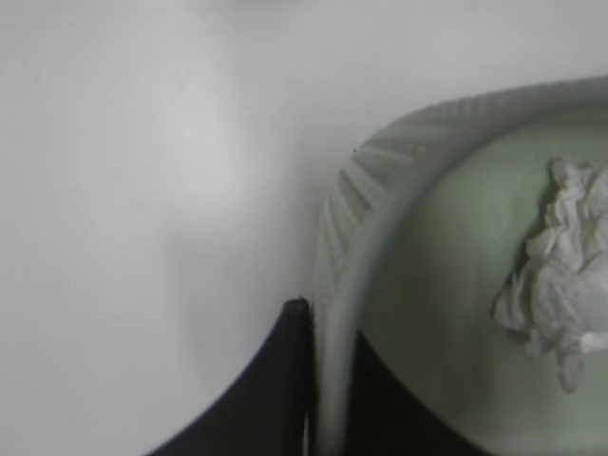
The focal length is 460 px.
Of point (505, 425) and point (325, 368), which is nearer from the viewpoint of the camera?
point (325, 368)

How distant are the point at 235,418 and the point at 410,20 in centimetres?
17.8

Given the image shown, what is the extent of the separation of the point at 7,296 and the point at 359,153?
0.542 ft

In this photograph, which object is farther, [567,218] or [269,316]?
[269,316]

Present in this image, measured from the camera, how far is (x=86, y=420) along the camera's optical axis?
21.5 centimetres

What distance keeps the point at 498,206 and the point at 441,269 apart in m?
0.032

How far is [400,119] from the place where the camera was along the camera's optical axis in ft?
0.663

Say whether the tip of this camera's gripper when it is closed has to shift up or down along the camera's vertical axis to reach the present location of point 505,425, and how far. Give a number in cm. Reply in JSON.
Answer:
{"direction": "down", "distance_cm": 5.0}

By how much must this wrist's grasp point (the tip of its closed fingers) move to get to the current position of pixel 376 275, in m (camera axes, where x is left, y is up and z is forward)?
(-0.024, 0.010, 0.054)

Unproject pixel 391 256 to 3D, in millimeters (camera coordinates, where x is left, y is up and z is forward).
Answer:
(-32, -16, 175)

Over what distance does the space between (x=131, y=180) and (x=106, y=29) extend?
6.1 centimetres

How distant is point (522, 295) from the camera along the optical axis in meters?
0.183

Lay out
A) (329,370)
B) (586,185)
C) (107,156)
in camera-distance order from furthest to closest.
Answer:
(107,156) → (586,185) → (329,370)

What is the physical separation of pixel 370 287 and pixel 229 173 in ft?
0.258

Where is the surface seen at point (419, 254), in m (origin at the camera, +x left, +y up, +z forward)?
(-0.043, -0.015, 0.177)

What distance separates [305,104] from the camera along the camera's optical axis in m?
0.200

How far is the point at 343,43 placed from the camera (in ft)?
0.647

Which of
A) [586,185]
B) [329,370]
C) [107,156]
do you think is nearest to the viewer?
[329,370]

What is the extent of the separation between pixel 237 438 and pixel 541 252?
0.154 meters

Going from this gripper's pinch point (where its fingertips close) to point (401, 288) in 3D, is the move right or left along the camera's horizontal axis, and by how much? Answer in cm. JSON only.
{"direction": "right", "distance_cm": 3.4}

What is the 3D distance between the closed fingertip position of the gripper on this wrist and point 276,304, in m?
0.094

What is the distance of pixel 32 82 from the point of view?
0.192 metres

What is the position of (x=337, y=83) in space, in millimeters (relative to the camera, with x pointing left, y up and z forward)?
(-13, 56, 199)

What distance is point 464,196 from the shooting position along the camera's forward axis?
177 millimetres

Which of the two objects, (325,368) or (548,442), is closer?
(325,368)

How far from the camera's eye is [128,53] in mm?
193

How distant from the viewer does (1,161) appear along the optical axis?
196mm
